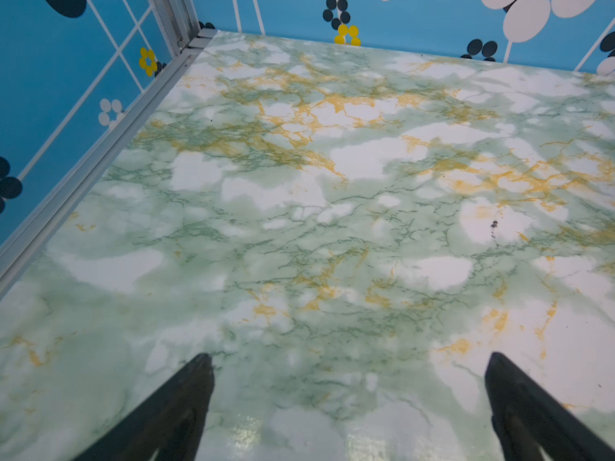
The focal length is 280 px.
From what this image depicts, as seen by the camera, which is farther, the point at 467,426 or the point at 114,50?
the point at 114,50

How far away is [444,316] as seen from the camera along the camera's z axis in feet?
0.577

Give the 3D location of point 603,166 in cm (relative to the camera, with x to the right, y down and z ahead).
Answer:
(28.5, -5.7, 22.7)

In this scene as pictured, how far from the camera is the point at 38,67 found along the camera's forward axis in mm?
271

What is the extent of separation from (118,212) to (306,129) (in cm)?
16.7

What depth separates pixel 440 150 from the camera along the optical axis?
24.8cm

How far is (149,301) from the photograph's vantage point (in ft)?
0.652

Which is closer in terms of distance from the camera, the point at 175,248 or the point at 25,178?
the point at 175,248

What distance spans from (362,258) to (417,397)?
8.5 centimetres

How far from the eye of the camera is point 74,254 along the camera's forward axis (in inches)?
8.67

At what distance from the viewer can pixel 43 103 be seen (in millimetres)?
281

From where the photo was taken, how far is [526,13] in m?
0.311

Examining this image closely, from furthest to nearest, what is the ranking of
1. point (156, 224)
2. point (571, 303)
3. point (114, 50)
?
1. point (114, 50)
2. point (156, 224)
3. point (571, 303)

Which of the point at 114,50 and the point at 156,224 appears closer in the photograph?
the point at 156,224

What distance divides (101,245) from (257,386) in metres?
0.148

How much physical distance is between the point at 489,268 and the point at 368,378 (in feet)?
0.369

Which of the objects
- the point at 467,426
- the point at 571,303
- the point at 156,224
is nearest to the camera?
the point at 467,426

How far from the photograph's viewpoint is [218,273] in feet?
0.670

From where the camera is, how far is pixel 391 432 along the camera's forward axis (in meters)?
0.151

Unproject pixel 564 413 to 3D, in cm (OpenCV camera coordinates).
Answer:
(6.2, 4.1, 6.2)

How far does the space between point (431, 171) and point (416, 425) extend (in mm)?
179

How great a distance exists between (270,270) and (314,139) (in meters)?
0.127

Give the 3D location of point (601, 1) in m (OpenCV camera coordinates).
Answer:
(0.372, -0.271, 0.283)
